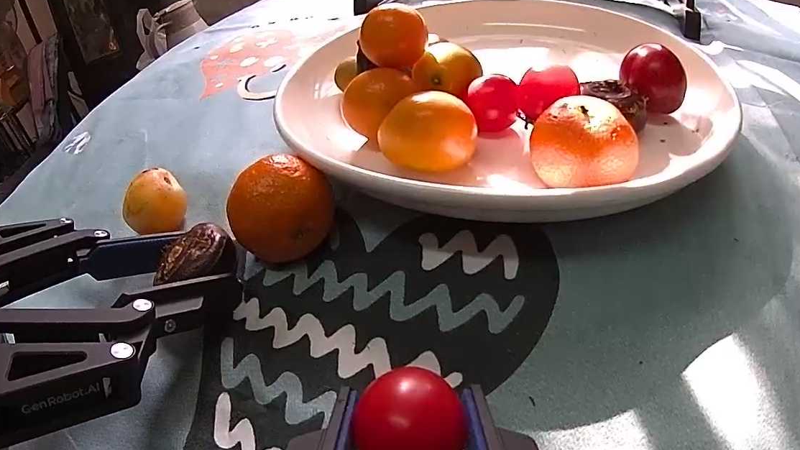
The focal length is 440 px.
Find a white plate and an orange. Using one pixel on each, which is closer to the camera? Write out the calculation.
White plate: at (515, 34), depth ≈ 29.0 cm
Orange: at (279, 205), depth ≈ 16.4 cm
Comparison: 16.4 < 29.0
Answer: orange
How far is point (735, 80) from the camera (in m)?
0.235
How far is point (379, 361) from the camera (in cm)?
15.1
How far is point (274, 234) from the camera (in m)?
0.169
